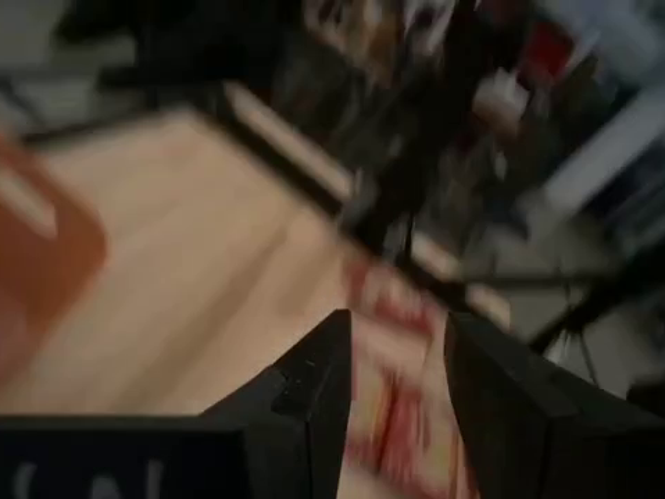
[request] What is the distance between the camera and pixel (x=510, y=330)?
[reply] About 0.857 metres.
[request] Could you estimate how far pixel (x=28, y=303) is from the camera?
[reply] About 0.363 metres.
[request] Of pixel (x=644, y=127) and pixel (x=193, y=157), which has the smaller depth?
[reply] Pixel (x=193, y=157).
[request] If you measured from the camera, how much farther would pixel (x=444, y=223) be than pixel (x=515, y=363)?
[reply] About 3.459 metres.
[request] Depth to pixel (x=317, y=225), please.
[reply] About 0.729 metres.
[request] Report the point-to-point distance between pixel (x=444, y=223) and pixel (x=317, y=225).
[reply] About 2.957 metres.
